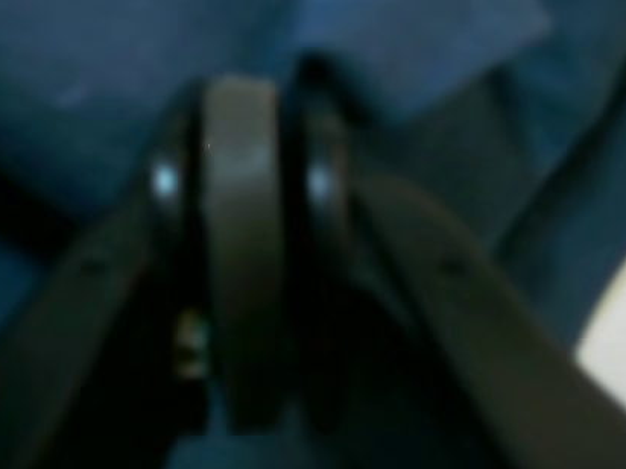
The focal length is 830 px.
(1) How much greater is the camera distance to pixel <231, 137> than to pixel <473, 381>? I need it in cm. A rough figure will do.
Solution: 3 centimetres
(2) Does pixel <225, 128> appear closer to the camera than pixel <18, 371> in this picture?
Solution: no
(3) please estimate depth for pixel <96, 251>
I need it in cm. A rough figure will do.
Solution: 9 centimetres
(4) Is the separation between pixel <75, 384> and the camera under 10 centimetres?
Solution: yes
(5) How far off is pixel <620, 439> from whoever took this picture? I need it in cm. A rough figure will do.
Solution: 6 centimetres
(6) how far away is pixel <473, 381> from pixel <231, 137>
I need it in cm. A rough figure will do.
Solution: 4 centimetres
